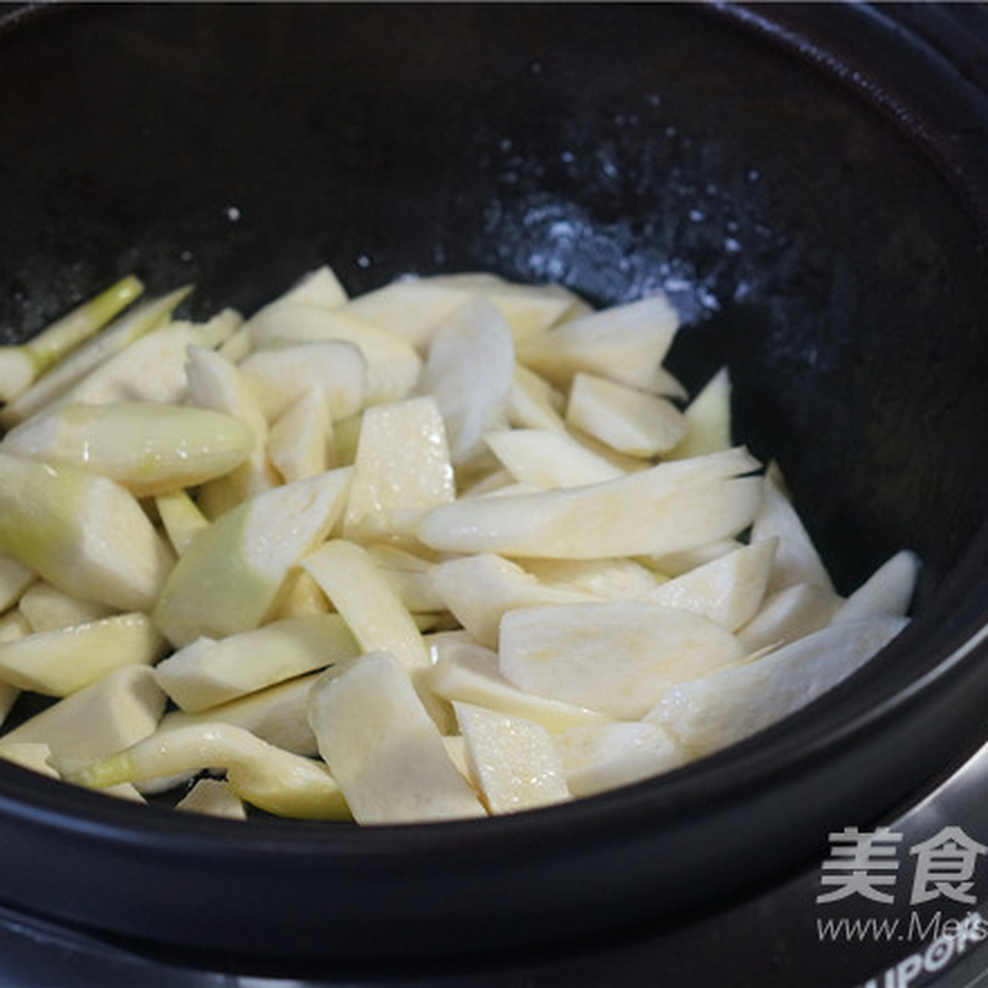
### Which is closer to where the photo was taken from, the point at (153, 216) or the stack of sliced vegetable?
(A) the stack of sliced vegetable
(B) the point at (153, 216)
(A)

### Could you work out the distance between the white vegetable slice located at (607, 513) and the stack of sliced vegetable located at (351, 555)?
(A) 53 millimetres
(B) 100 millimetres
(A)

### Range to the white vegetable slice located at (607, 513)?
(A) 530 millimetres
(B) 259 millimetres
(C) 126 millimetres
(D) 1088 millimetres
(A)

### Tell me the distance from the camera to the point at (486, 533).
(A) 525 millimetres
(B) 1056 millimetres
(A)

### Distance from the point at (641, 450) to the point at (486, 533)?
(A) 18 millimetres
(B) 42 millimetres
(C) 64 millimetres
(D) 27 millimetres
(C)

